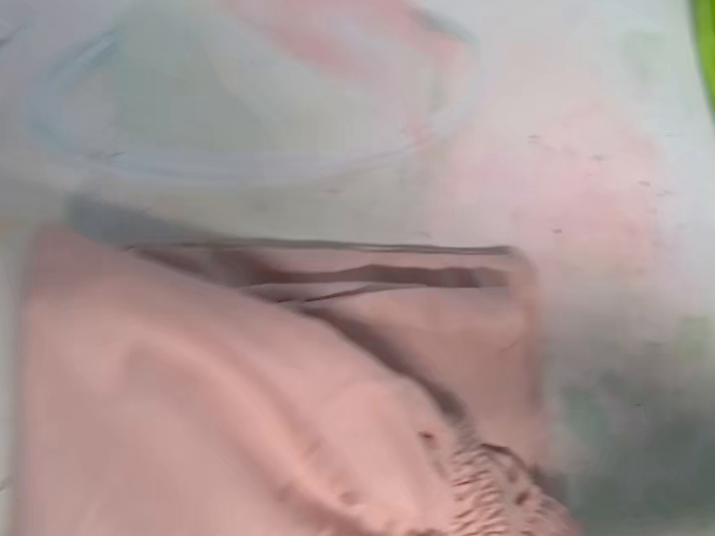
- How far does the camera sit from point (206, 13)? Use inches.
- roughly 13.6 in
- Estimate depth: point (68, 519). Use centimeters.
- roughly 26.1 cm
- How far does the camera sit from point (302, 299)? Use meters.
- roughly 0.313 m
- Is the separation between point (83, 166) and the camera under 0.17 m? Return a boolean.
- false
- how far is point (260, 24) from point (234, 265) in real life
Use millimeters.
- roughly 138 mm
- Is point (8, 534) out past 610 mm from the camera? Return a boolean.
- false
